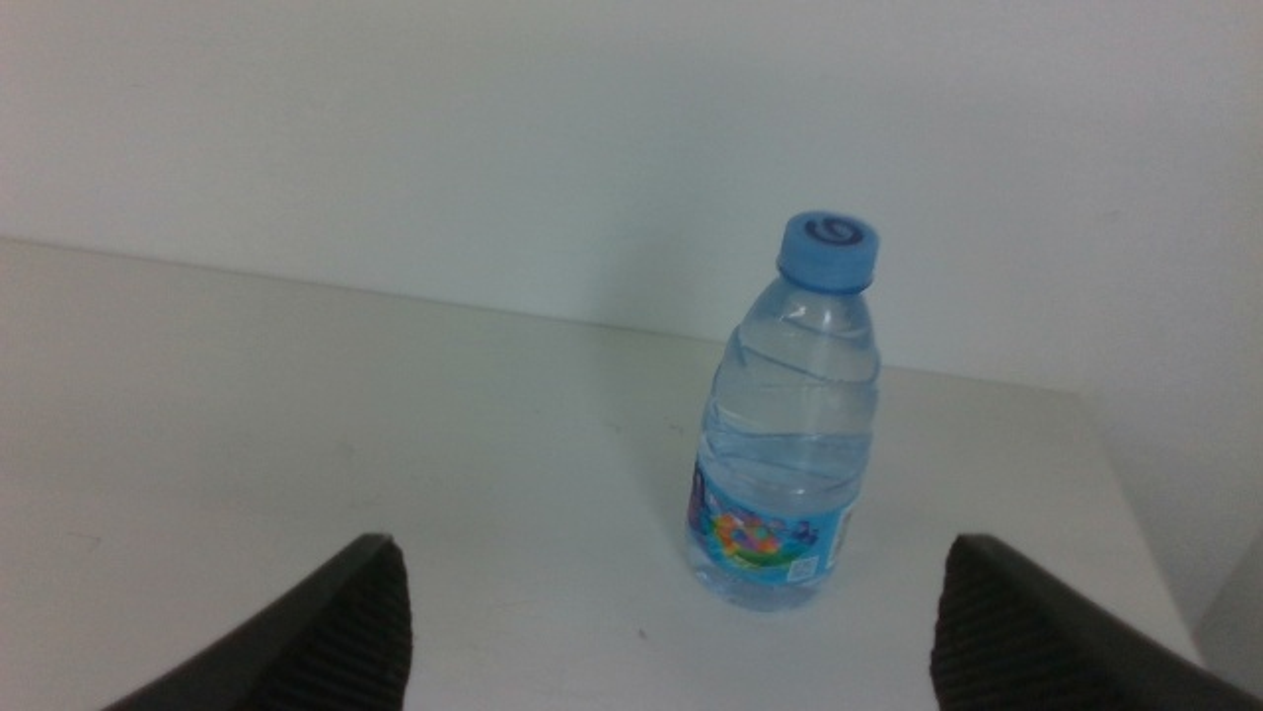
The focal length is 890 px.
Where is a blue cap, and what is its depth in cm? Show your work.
Pixel: (825, 259)
Edges: (782, 242), (872, 262)
Apparent size = sqrt((872 - 782)**2 + (262 - 242)**2) = 92 px
Real size ~ 3.0 cm
Distance = focal length * real size / apparent size = 890 * 3.0 / 92 = 29.0 cm
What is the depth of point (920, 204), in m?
0.478
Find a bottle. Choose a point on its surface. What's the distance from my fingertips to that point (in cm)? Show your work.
Where the fingertips would meet: pixel (680, 595), depth ~ 11.9 cm
Bottle: pixel (792, 405), depth ~ 31.9 cm
Ahead = object depth - fingertip depth = 31.9 - 11.9 = 20.0 cm
Right of the fingertips ~ 5.1 cm
Down from the fingertips ~ -1.4 cm
Total distance = sqrt(ahead**2 + right**2 + down**2) = sqrt(20.0**2 + 5.1**2 + (-1.4)**2) = 20.7 cm
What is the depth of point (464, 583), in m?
0.377
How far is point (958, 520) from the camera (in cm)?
43.5
